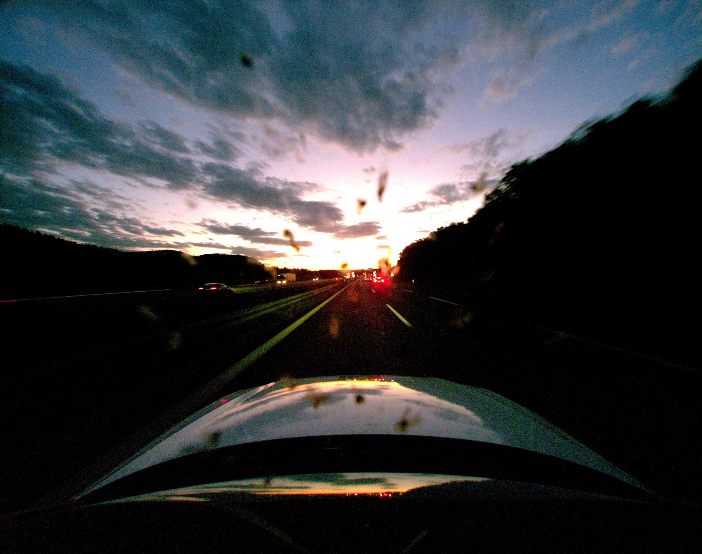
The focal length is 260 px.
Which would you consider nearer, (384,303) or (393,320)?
(393,320)

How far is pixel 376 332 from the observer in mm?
7278

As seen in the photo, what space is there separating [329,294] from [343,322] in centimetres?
1513

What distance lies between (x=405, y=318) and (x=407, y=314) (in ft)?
3.63

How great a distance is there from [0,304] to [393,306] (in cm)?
2315

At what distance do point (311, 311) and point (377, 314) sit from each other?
3.18 metres

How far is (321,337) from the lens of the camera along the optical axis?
6.63 meters

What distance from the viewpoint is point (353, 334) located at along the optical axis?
698 centimetres

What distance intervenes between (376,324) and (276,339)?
3233 millimetres

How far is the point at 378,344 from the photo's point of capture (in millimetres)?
5901

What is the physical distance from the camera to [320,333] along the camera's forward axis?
7.21 m

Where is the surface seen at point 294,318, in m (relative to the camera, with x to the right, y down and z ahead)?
(-2.32, 1.61, 9.98)

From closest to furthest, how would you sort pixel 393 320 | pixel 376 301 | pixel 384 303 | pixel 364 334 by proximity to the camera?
pixel 364 334 → pixel 393 320 → pixel 384 303 → pixel 376 301

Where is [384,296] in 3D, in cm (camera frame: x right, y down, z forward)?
(218, 159, 1965)

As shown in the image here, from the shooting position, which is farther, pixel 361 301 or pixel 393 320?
pixel 361 301

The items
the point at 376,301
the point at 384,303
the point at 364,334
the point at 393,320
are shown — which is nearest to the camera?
the point at 364,334

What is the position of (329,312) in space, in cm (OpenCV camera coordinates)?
(-116, 160, 1161)

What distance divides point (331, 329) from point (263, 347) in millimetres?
2296

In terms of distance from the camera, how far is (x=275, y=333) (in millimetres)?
7212

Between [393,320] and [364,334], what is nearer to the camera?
[364,334]

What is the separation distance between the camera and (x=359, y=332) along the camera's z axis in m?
7.18

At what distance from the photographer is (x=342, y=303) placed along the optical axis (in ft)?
49.8

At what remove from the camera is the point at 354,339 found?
21.0 feet
